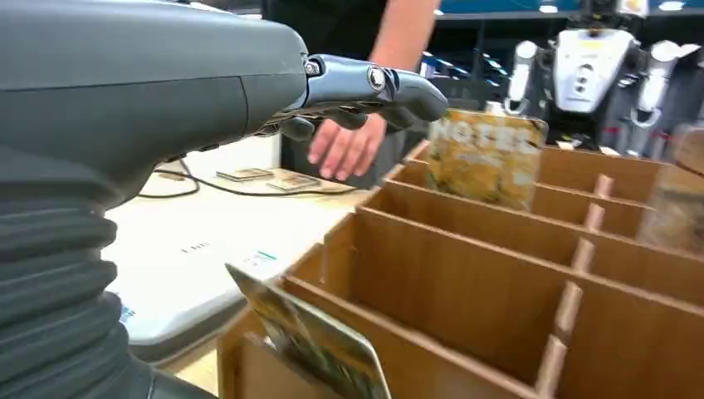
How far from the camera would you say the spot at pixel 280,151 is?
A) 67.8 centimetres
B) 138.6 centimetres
A) 67.8 centimetres
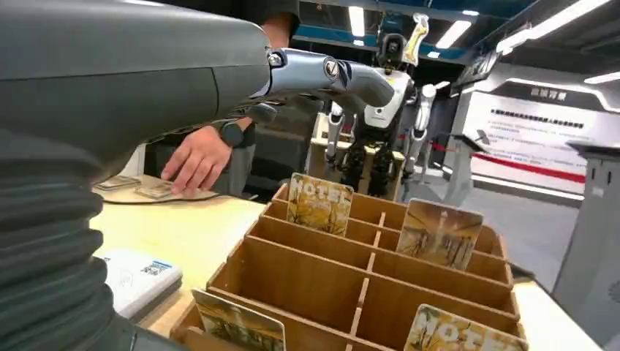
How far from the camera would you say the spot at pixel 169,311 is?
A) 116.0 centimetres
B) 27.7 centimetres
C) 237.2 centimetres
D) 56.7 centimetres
B) 27.7 centimetres
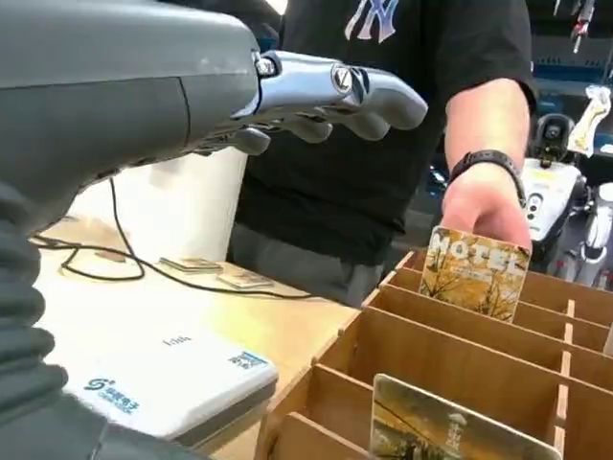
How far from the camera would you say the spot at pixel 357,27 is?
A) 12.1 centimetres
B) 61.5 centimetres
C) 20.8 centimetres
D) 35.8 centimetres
B) 61.5 centimetres
